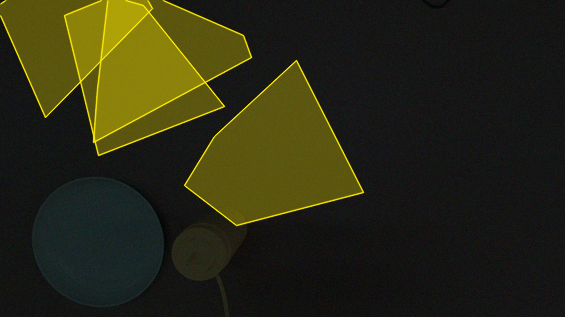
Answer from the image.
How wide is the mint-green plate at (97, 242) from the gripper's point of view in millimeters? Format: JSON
{"result_mm": 198}
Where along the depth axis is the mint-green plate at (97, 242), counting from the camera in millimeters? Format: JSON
{"result_mm": 577}
